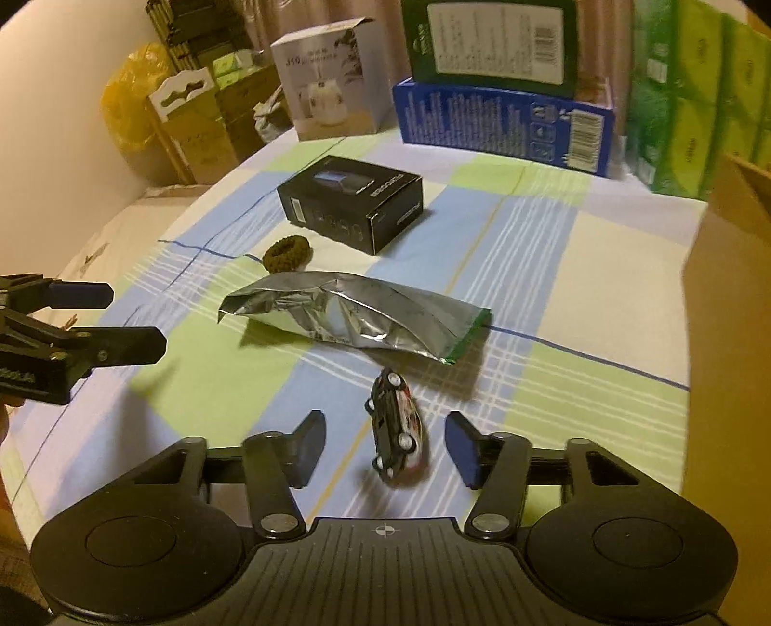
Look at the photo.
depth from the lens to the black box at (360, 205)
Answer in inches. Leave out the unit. 11.5
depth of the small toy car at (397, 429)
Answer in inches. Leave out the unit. 7.3
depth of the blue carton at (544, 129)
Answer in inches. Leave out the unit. 13.4
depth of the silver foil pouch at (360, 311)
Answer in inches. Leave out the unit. 8.5
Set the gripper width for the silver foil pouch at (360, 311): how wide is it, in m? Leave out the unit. 0.045
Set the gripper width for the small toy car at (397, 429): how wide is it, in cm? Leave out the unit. 2.7
